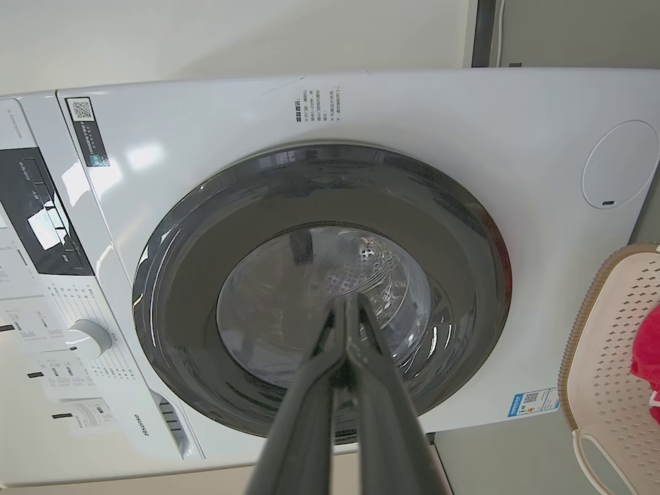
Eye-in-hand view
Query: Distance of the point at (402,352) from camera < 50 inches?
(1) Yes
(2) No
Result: 1
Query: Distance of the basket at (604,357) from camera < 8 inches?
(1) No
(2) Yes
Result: 1
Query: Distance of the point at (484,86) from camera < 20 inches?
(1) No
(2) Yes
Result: 2
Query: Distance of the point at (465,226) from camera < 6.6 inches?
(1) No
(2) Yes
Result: 1
